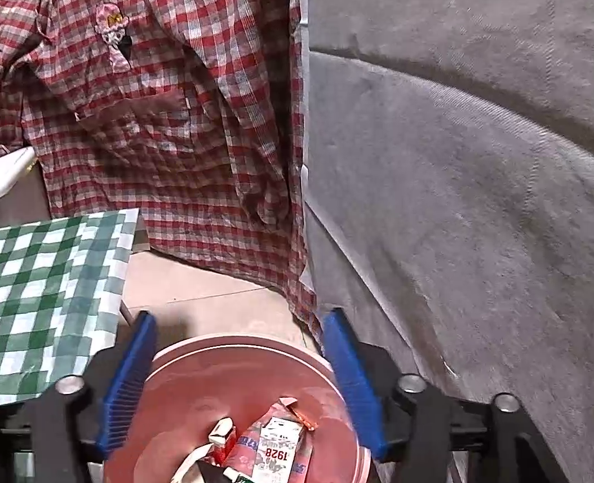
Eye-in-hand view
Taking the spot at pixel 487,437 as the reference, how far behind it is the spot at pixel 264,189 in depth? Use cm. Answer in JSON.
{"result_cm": 48.0}
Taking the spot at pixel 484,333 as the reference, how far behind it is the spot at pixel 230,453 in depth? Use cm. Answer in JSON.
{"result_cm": 24.4}
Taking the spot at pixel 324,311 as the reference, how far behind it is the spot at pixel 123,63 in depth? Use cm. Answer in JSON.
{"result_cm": 10.8}
